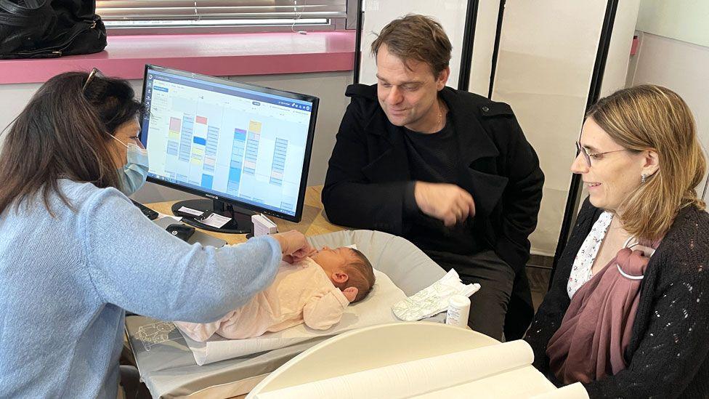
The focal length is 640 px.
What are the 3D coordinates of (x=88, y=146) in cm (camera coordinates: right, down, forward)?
(-50, -10, 120)

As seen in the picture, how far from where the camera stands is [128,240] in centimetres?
108

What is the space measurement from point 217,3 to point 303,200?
1.30m

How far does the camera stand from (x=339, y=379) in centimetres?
103

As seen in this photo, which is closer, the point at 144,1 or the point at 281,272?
the point at 281,272

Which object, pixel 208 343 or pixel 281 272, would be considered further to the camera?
pixel 281 272

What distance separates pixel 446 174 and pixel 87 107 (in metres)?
1.16

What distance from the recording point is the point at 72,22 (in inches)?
85.9

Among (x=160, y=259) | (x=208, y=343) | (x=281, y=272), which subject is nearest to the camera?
(x=160, y=259)

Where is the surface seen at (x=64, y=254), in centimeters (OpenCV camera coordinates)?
(-50, 9, 110)

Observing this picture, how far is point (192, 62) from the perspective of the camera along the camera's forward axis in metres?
2.30

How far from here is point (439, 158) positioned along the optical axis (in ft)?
6.71

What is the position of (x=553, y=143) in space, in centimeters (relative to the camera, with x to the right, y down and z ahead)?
(83, -23, 268)

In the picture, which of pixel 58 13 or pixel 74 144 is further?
pixel 58 13

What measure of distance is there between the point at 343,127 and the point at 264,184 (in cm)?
37

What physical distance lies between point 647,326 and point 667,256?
17 cm

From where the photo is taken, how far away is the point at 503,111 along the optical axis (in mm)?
2074

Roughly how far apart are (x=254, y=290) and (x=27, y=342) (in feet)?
1.33

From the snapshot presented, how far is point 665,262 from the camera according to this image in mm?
1387

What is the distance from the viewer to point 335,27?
2947mm

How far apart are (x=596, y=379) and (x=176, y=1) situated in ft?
7.01

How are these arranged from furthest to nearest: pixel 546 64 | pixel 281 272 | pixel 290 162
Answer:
pixel 546 64, pixel 290 162, pixel 281 272

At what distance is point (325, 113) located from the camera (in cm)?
262
